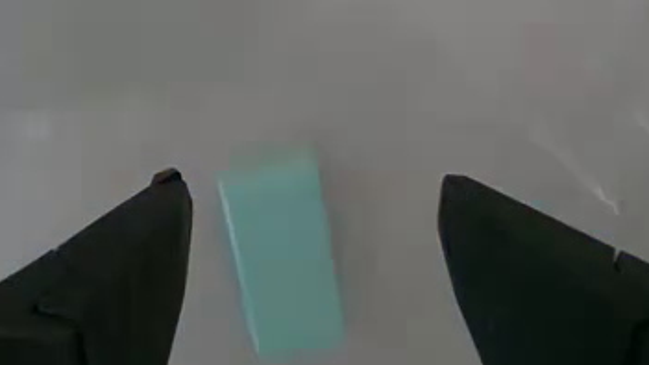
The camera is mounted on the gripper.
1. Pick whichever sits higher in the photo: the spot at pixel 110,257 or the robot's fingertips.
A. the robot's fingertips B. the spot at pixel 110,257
A
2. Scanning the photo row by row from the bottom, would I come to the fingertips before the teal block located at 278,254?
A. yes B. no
B
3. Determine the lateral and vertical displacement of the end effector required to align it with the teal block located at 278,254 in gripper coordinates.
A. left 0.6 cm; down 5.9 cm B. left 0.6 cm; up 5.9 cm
A
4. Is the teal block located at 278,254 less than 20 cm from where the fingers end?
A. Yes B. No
A
